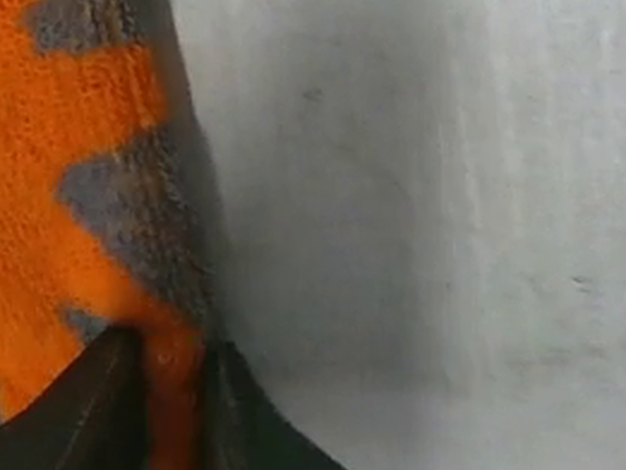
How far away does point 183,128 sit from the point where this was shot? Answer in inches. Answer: 5.4
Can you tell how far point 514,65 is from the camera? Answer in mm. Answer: 127
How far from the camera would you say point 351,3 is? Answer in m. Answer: 0.128
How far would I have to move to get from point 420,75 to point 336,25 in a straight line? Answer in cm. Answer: 1.3
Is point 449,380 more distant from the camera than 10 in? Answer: Nope
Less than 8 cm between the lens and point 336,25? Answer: Nope
